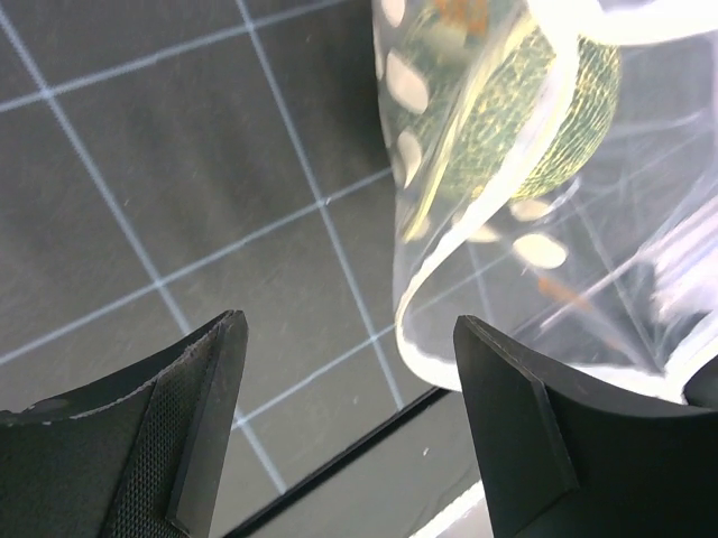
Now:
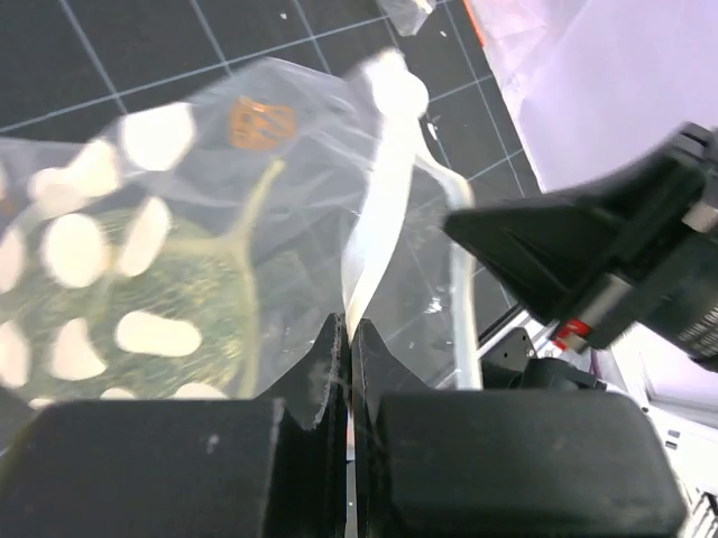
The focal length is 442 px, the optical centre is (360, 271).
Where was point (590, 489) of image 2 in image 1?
on the gripper
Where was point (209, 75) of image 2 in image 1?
out of view
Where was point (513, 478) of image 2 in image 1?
on the gripper
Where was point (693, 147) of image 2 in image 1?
out of view
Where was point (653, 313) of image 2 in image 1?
moved
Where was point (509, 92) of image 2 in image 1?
out of view
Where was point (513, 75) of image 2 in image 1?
out of view
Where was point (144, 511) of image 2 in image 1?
on the gripper
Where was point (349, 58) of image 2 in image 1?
out of view
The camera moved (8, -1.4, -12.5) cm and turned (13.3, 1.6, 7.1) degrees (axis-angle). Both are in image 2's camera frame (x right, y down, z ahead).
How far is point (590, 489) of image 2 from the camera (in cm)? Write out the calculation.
Same point in image 1: it moves with the camera, so can't triangulate
Depth by eye ~ 3.0 cm
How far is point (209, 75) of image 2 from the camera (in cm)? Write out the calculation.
Same point in image 1: out of view, so can't triangulate
Depth by eye ~ 41.2 cm
